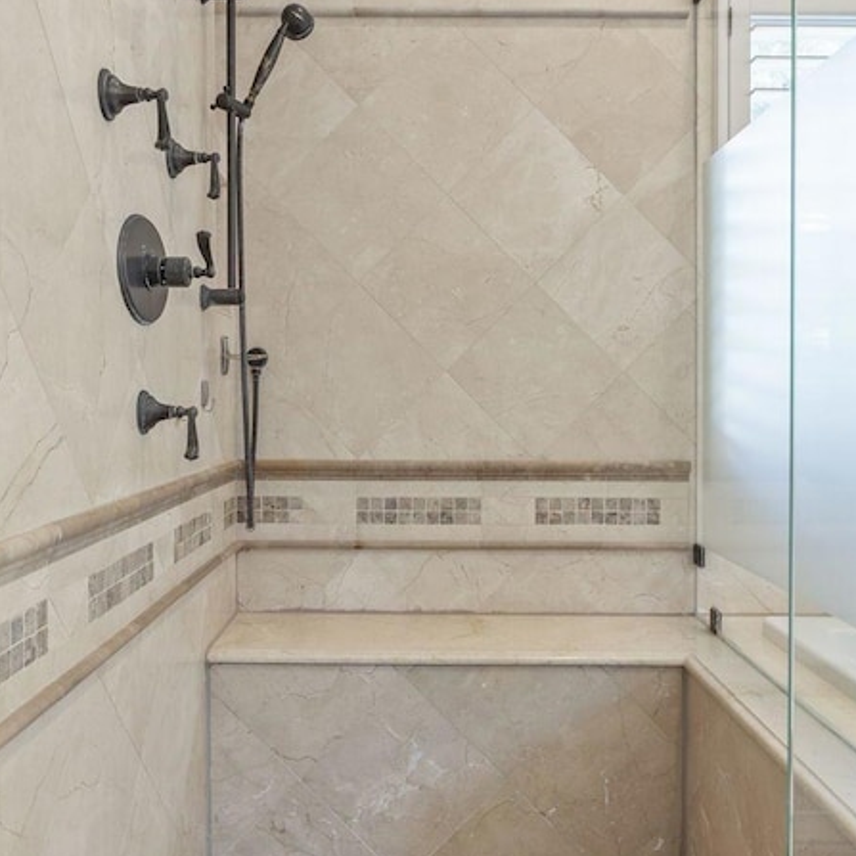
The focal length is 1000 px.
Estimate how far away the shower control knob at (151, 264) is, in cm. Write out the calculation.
Opposite edges: (123, 222), (189, 287)
Actual size ≈ 15.5 cm
Size in pixels = √((189 - 123)² + (287 - 222)²) = 93 px
Depth = focal length × actual size / size in pixels = 1000 × 15.5 / 93 = 166.7 cm
